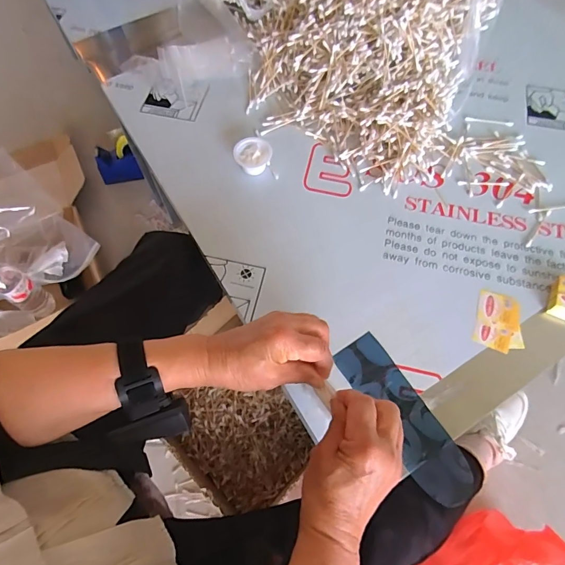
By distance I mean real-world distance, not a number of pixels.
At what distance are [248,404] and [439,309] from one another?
47.7 centimetres

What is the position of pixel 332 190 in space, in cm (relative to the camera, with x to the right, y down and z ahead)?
(7.2, -13.4, 56.8)

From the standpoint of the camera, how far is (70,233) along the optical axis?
944mm

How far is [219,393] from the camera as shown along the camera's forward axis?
84.0 centimetres

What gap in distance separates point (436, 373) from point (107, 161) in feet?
3.209

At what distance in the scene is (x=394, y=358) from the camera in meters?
0.467

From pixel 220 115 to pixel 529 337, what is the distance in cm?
53.7

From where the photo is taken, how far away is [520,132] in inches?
23.88

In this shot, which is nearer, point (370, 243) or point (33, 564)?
point (33, 564)

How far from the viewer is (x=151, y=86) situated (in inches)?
25.06

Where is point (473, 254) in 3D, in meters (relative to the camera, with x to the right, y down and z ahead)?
(0.256, -0.037, 0.527)

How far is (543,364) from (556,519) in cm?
58.6

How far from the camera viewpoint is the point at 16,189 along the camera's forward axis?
3.259ft

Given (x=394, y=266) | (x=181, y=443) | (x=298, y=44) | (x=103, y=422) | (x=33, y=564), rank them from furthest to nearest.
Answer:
(x=181, y=443)
(x=298, y=44)
(x=394, y=266)
(x=103, y=422)
(x=33, y=564)

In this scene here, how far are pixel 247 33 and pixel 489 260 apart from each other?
533mm

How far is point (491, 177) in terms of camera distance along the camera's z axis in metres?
0.573

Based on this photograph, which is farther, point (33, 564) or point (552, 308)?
point (552, 308)

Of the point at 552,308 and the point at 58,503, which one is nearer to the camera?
the point at 58,503

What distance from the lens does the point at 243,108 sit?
2.036ft

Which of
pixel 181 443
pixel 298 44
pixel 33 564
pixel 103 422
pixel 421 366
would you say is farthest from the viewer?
pixel 181 443

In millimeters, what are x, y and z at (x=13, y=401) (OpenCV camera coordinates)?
(-193, 86, 278)

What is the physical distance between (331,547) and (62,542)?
0.185 m

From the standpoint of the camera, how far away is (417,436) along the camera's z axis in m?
0.431
